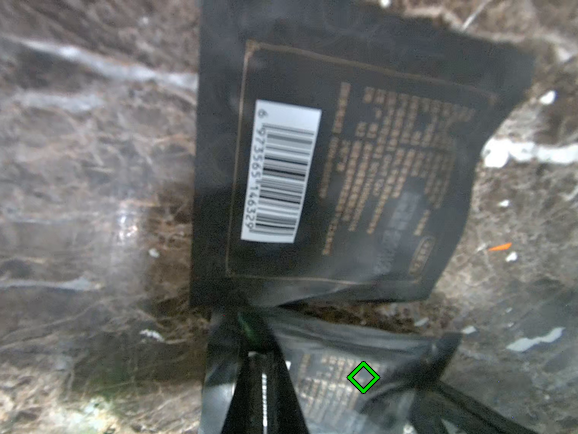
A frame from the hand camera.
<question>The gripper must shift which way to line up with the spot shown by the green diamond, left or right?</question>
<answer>In this image, the spot shown by the green diamond sits on the gripper's right.</answer>
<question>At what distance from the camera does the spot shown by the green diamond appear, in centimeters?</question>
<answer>From the viewpoint of this photo, the spot shown by the green diamond is 10.4 centimetres away.</answer>
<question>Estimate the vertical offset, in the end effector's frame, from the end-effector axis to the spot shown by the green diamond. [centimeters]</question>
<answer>According to the wrist camera, the spot shown by the green diamond sits relative to the claw's center line at 1.1 centimetres down.</answer>
